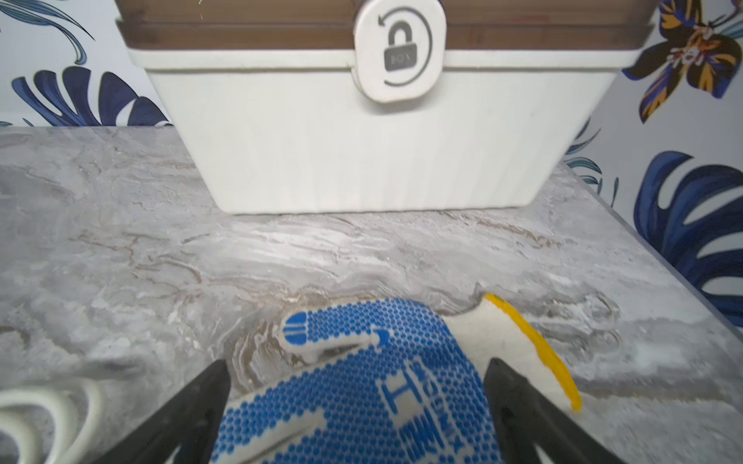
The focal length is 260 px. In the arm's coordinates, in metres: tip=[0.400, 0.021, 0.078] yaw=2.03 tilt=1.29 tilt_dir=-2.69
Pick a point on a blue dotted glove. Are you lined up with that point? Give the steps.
Blue dotted glove: at (393, 405)
Going straight down, the gripper lands at: (359, 424)
Offset right in the image: about 0.019 m
Offset up in the image: about 0.009 m
Image right, in the arm's axes = (cos(yaw), sin(yaw)) = (cos(2.03), sin(2.03)) = (-0.443, 0.896)
Image up, in the arm's axes = (-sin(yaw), cos(yaw)) = (-0.896, -0.443)
Move = offset right * image right + offset up * image up = 0.019 * (-0.443, 0.896) + 0.009 * (-0.896, -0.443) = (-0.016, 0.013) m
Goal = tip + move = (0.400, 0.021) + (-0.016, 0.013) = (0.384, 0.034) m
Distance to move = sqrt((-0.016)^2 + 0.013^2) = 0.021 m
Lined up (within 0.02 m)? 0.021 >= 0.02, so no
